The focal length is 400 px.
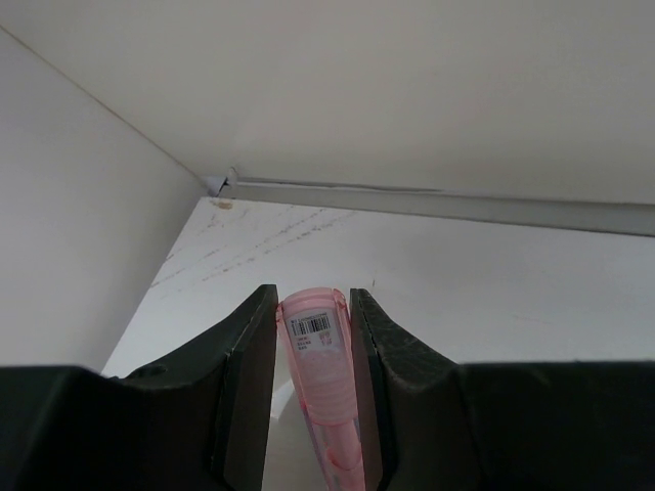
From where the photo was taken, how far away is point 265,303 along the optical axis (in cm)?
12.2

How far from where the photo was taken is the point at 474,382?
33 millimetres

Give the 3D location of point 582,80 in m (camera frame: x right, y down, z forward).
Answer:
(0.129, -0.087, 0.202)

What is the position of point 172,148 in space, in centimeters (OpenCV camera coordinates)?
(-19.9, -12.9, 50.2)

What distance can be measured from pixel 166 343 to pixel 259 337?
349mm

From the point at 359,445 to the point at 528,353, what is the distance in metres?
0.13

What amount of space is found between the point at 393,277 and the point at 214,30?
0.716 feet

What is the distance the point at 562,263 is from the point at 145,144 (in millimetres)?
478

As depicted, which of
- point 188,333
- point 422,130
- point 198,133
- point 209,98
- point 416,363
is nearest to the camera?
point 416,363

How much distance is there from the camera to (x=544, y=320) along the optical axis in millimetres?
236

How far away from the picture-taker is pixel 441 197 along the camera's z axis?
12.88 inches

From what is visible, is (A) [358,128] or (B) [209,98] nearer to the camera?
(A) [358,128]

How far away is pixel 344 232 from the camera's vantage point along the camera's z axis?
13.92 inches

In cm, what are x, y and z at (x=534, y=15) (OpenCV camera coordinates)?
(9.4, -10.9, 18.3)

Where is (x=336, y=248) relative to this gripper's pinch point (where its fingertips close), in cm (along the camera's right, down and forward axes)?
(1.1, -1.9, 20.0)

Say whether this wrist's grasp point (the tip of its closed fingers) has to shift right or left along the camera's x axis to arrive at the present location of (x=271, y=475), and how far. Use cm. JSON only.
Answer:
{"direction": "left", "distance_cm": 3.5}

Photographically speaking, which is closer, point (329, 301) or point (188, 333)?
point (329, 301)

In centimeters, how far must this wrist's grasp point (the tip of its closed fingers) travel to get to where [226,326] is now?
5.2

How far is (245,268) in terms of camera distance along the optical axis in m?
0.40

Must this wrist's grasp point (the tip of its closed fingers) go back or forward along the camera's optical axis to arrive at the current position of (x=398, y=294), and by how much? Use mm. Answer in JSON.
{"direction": "forward", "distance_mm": 147}

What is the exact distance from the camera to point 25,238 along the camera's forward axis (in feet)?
1.36

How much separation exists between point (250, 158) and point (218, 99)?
0.296 ft

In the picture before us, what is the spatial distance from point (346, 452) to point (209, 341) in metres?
0.09

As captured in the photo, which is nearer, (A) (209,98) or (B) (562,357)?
(B) (562,357)

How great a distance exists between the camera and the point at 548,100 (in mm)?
221

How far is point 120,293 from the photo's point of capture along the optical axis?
49.6 centimetres

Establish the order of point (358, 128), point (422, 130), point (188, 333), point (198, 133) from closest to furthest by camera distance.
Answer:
point (422, 130) < point (358, 128) < point (188, 333) < point (198, 133)
